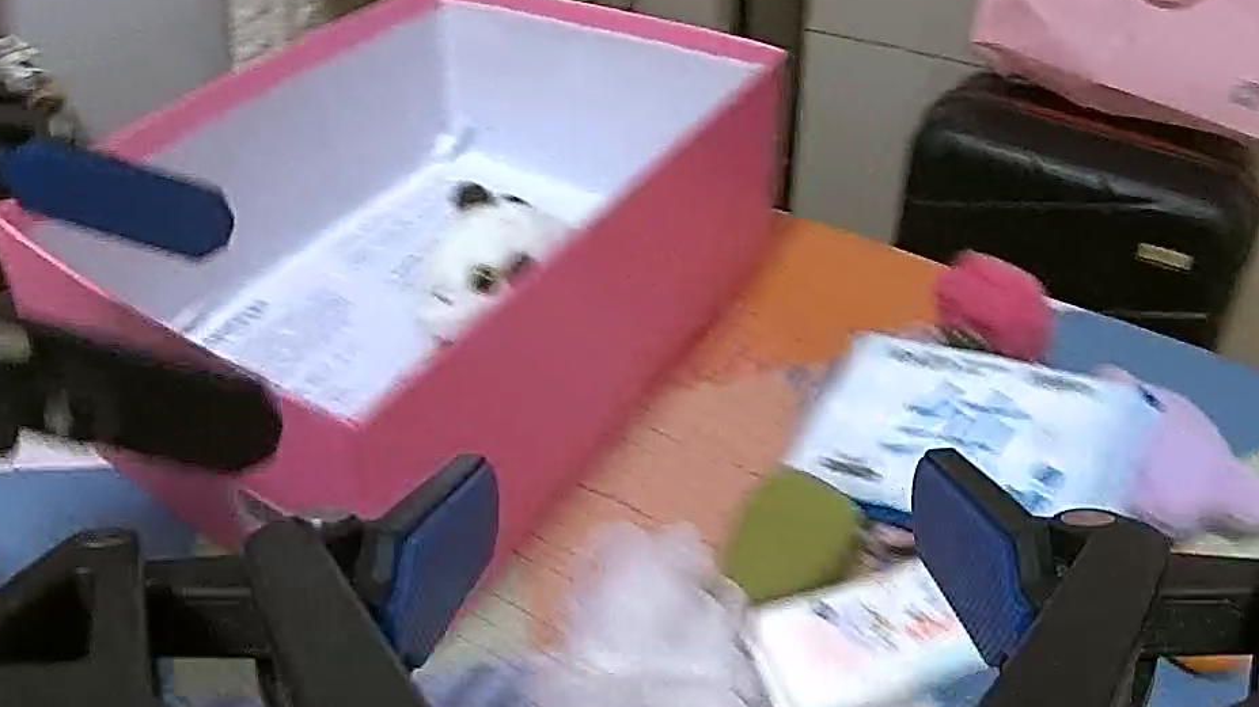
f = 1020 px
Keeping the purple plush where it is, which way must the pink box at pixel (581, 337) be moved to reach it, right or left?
right

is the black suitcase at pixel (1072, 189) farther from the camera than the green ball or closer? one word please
farther

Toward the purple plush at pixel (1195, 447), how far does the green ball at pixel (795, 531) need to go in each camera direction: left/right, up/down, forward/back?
right 154 mm, up 18 mm, forward 20 mm

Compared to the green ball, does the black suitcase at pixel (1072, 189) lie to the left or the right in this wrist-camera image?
right

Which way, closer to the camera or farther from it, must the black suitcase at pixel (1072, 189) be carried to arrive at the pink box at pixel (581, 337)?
closer

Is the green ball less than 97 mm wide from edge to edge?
yep

